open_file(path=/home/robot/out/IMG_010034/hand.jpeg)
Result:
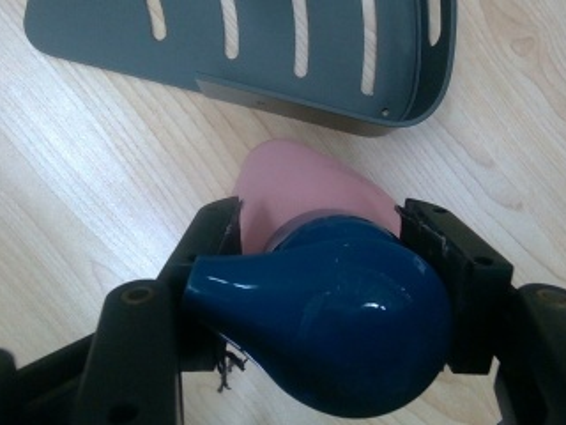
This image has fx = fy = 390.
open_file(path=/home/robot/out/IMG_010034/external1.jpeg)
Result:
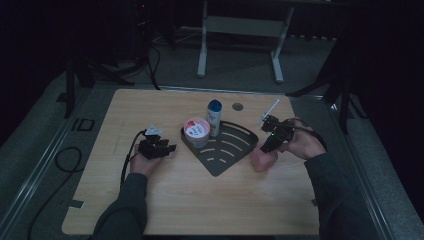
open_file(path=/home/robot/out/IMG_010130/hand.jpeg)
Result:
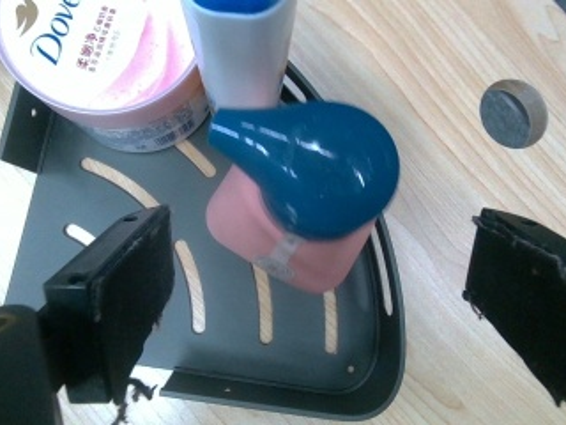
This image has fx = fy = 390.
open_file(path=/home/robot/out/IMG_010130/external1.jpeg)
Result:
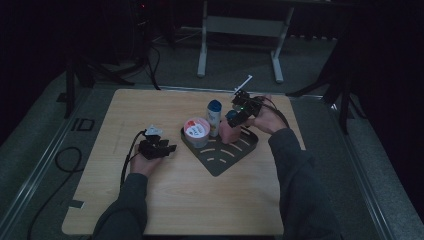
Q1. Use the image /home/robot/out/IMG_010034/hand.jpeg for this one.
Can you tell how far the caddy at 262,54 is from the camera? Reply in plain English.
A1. Somewhere near 221 millimetres.

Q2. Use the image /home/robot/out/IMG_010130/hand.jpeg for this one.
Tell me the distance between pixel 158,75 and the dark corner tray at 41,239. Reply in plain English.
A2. Close to 129 millimetres.

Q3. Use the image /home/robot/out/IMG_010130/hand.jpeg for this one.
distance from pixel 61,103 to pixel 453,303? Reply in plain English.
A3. Best guess: 246 millimetres.

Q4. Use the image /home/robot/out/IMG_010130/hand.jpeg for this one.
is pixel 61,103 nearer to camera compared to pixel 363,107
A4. yes

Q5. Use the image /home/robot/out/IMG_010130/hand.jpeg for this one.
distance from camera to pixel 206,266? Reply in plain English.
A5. I'd estimate 235 millimetres.

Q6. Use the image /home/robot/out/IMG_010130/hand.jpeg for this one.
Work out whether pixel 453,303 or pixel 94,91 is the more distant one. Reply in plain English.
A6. Pixel 453,303 is the more distant one.

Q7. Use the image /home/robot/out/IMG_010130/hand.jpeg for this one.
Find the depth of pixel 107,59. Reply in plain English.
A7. Roughly 170 millimetres.

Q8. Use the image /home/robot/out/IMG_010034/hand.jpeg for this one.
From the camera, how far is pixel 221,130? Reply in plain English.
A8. Roughly 222 millimetres.

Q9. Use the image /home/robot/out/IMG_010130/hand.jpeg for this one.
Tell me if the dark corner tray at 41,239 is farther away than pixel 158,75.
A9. yes

